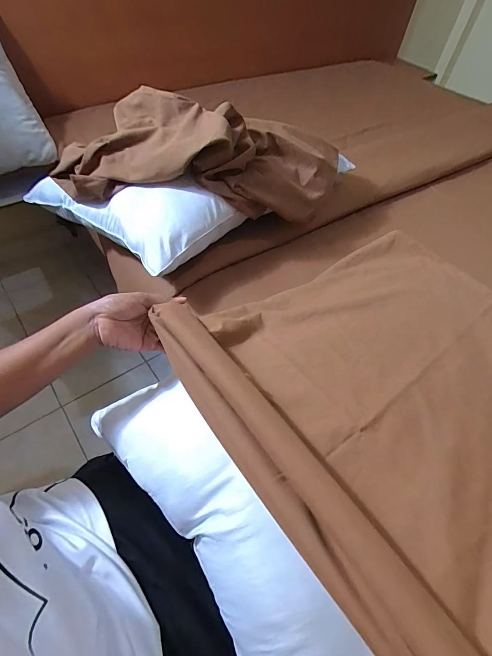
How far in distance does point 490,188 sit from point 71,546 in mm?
1417

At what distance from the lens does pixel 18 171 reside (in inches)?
39.19

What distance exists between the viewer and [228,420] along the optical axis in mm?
350

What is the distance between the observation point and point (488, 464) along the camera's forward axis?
33.5 cm

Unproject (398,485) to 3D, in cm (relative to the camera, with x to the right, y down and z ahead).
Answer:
(14.4, 14.9, 31.7)

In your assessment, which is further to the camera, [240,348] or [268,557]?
[240,348]

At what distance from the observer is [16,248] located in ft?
4.989

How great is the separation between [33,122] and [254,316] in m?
0.966

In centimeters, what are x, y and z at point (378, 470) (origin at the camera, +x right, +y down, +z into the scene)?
(12.9, 13.9, 32.6)

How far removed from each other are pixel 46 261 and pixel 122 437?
1.419 meters

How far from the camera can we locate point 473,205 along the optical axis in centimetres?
105.5

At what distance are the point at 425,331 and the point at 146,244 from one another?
0.490m

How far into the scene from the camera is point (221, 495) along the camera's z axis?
35.8 cm

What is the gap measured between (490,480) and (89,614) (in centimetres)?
38.4

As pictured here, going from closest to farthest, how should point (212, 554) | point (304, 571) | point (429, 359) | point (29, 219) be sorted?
1. point (304, 571)
2. point (212, 554)
3. point (429, 359)
4. point (29, 219)

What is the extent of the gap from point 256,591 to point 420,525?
16.8cm

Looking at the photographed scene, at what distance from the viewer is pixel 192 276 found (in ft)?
2.301

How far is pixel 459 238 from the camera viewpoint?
1.002 m

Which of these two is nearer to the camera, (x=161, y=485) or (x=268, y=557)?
(x=268, y=557)

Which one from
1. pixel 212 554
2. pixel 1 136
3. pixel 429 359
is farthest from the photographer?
pixel 1 136

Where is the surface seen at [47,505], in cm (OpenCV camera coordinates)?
(-24.1, 21.5, 40.6)

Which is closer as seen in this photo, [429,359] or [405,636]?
[405,636]

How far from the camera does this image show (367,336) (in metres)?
0.421
